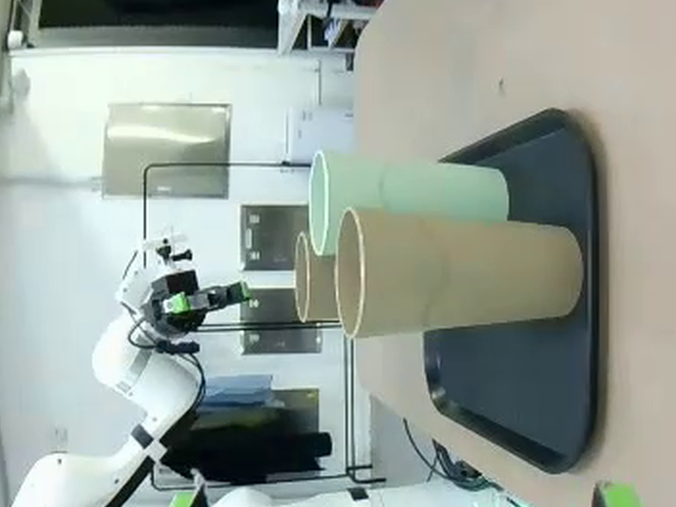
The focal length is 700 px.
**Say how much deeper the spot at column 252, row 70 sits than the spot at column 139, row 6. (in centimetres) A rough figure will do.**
199

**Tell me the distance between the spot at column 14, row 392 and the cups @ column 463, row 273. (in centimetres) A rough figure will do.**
422

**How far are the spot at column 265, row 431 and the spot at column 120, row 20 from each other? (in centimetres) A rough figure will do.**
285

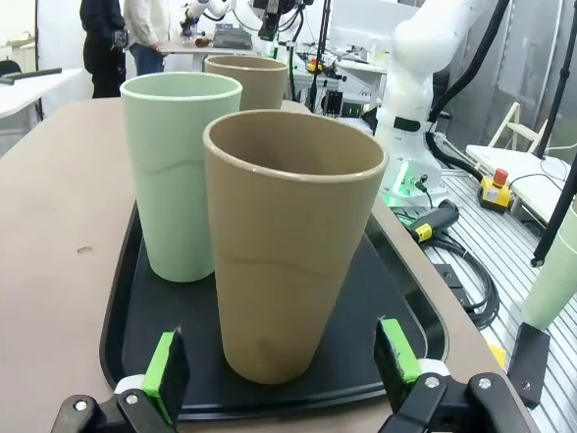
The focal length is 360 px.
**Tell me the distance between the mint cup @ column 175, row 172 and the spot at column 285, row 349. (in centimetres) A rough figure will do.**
13

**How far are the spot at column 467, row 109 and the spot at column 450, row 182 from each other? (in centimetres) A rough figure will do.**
281

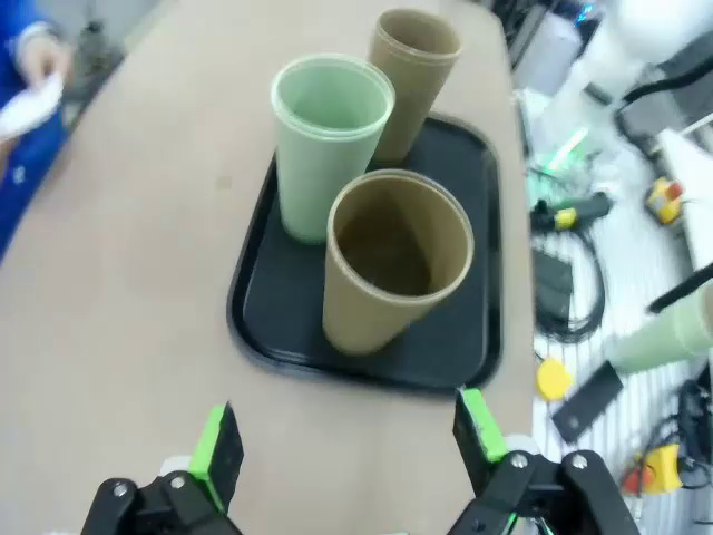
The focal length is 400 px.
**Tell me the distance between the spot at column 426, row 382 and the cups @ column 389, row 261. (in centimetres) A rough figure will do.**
12

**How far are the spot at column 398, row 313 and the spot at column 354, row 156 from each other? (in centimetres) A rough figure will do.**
12

